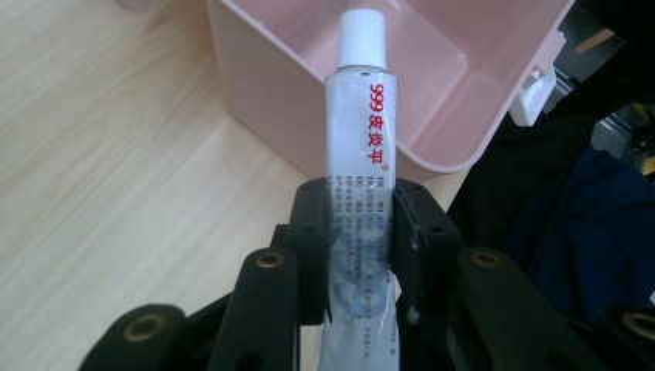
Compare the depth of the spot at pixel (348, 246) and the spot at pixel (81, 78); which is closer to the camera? The spot at pixel (348, 246).
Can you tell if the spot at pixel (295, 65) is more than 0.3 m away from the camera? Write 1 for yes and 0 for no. 0
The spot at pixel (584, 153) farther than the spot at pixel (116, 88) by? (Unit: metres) 0.150 m.
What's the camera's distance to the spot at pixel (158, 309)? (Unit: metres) 0.061 m.
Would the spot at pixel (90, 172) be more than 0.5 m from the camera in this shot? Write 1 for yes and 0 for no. 0
